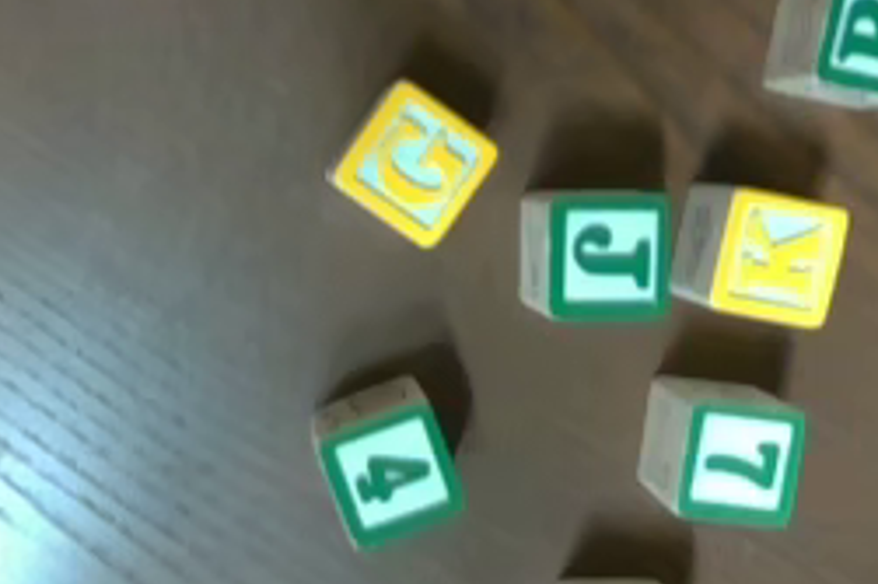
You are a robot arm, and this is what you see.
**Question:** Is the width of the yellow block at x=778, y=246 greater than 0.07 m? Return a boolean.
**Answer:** false

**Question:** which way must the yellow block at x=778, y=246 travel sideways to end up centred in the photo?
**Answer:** left

